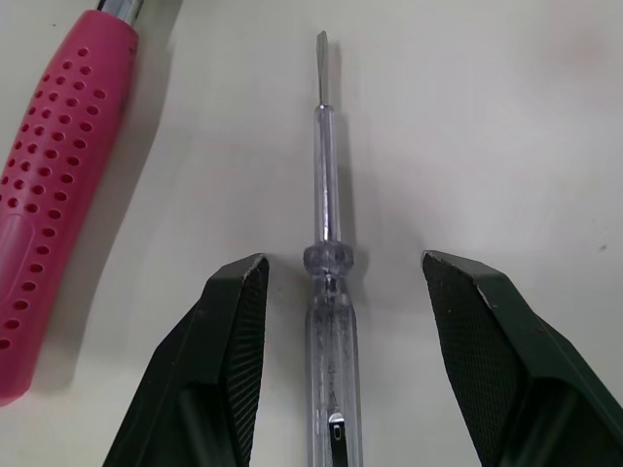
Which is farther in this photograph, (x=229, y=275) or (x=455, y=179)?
(x=455, y=179)

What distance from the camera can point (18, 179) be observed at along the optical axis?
9.4 centimetres

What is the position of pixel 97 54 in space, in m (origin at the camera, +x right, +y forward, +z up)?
(-0.058, 0.101, 0.048)

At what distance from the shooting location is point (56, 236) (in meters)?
0.096

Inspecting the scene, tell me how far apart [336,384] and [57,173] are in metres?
0.089

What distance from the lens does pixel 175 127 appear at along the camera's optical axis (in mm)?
109

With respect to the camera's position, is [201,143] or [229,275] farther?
[201,143]

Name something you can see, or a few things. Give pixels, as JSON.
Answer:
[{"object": "clear-handled screwdriver", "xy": [327, 321]}]

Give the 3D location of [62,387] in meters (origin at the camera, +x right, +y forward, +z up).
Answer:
(-0.066, 0.099, -0.040)

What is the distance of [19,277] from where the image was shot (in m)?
0.093

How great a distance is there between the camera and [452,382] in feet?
0.297

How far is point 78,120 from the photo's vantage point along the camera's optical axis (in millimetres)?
98

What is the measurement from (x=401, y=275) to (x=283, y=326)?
0.034m

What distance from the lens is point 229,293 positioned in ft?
0.246

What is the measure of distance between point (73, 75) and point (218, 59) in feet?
0.126

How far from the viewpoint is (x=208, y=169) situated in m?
0.107

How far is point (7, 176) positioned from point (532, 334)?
12.4 centimetres
